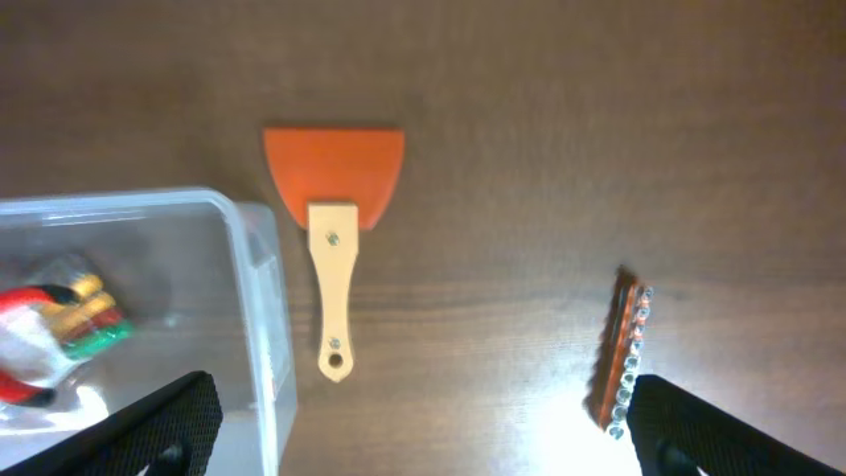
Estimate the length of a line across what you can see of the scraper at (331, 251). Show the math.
Actual size ≈ 18.8 cm
Edges: (330, 378), (333, 128)
Size in the image = √((333 − 330)² + (378 − 128)²) = 250 px
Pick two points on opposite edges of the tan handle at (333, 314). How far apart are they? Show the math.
Actual size ≈ 13.4 cm
Edges: (333, 204), (333, 380)
Size in the image = 380 − 204 = 176 px
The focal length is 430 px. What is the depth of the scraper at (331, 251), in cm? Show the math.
Depth = focal length × actual size ÷ size in the image = 430 × 18.8 ÷ 250 = 32.3 cm
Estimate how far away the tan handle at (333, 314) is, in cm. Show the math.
Depth = focal length × actual size ÷ size in the image = 430 × 13.4 ÷ 176 = 32.7 cm
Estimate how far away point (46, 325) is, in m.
0.281
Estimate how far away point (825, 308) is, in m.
0.338
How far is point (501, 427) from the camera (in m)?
0.339
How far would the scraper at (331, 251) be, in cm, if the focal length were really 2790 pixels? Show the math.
Depth = focal length × actual size ÷ size in the image = 2790 × 18.8 ÷ 250 = 209.8 cm
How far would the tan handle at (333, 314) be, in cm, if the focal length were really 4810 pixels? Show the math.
Depth = focal length × actual size ÷ size in the image = 4810 × 13.4 ÷ 176 = 366.2 cm
